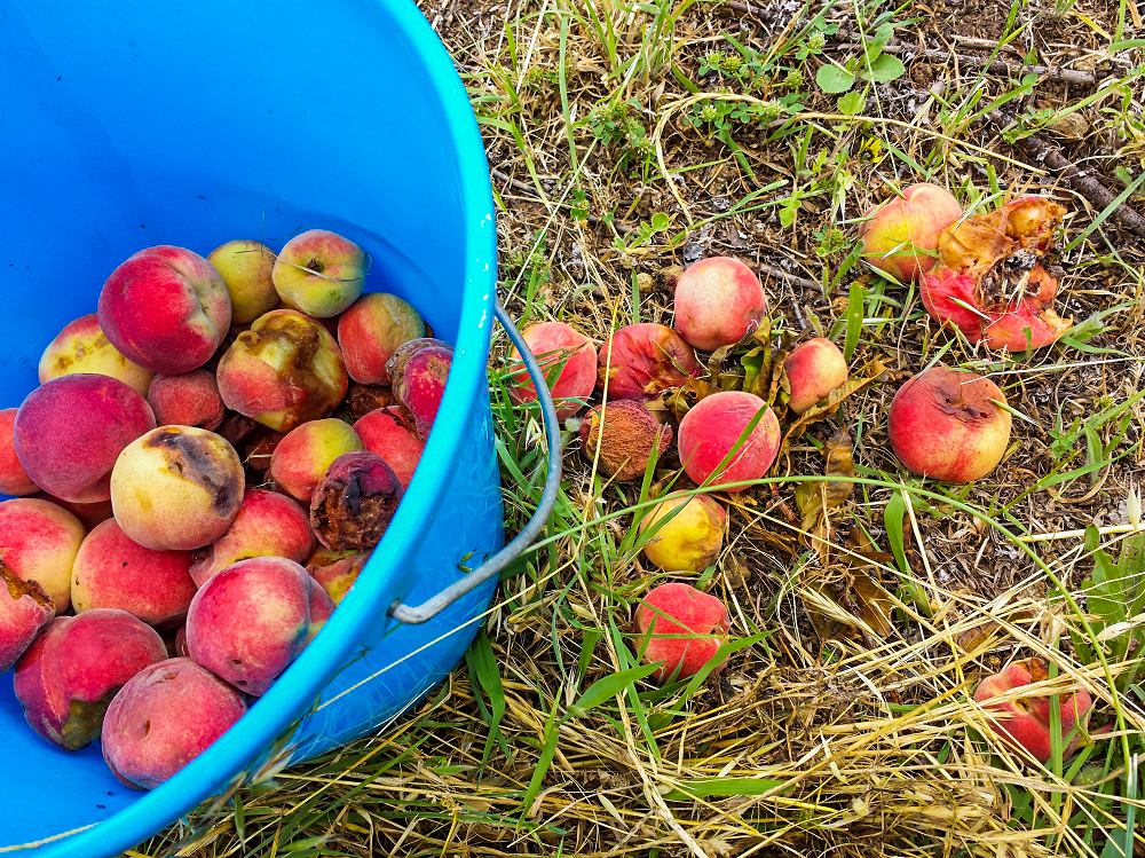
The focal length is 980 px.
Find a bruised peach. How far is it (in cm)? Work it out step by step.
Position in the image: (81, 671)
Opposite edges: (28, 723), (137, 618)
Size in the image = sqrt((137 - 28)^2 + (723 - 618)^2) = 151 px
Real size: about 6.7 cm
Distance from the camera = focal length * real size / size in the image = 980 * 6.7 / 151 = 43.5 cm
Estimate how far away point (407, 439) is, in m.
0.48
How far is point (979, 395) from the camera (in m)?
0.56
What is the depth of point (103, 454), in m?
0.46
